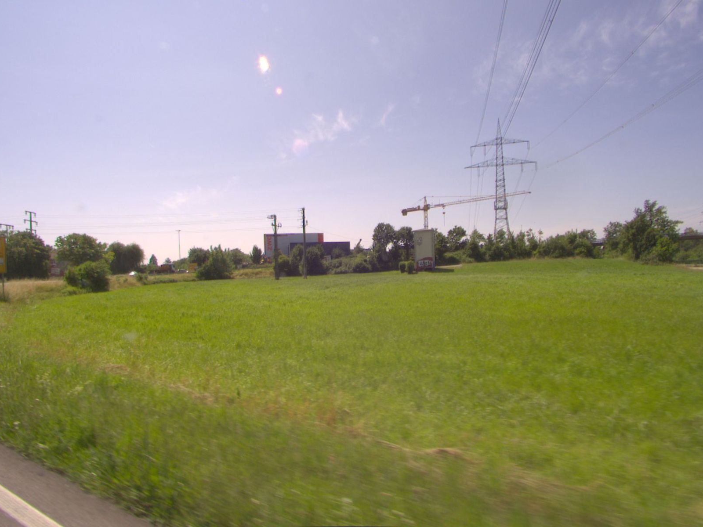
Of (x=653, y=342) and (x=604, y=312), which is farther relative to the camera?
(x=604, y=312)

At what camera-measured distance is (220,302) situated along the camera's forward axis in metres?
31.0

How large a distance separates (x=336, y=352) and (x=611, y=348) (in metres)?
7.19

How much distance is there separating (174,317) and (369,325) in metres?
9.85

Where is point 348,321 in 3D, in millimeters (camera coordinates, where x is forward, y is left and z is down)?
(19084, 156, 2469)

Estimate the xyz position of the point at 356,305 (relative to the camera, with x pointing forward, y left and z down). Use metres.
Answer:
(27.66, -0.31, 2.55)

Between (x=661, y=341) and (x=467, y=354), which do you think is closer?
(x=467, y=354)

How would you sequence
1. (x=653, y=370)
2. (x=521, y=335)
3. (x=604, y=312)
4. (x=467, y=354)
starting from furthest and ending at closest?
(x=604, y=312)
(x=521, y=335)
(x=467, y=354)
(x=653, y=370)

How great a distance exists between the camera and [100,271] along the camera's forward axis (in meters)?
63.5

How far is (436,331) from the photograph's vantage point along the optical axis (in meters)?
15.8

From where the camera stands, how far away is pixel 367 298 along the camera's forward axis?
3207 centimetres

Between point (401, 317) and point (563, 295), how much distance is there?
14378mm

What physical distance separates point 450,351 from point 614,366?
3835 mm

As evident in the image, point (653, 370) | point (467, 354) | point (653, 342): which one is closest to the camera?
point (653, 370)

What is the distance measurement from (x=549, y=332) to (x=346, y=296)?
72.4 feet

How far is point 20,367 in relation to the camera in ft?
24.0

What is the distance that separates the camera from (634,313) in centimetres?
1784

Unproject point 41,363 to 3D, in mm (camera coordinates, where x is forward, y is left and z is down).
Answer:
(7519, 5469, 1694)

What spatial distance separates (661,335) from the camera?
13.0 m

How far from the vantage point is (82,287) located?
5952 centimetres

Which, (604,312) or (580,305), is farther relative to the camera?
(580,305)

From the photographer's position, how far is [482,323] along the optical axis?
17.7 metres

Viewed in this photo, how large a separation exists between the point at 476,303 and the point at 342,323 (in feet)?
33.5
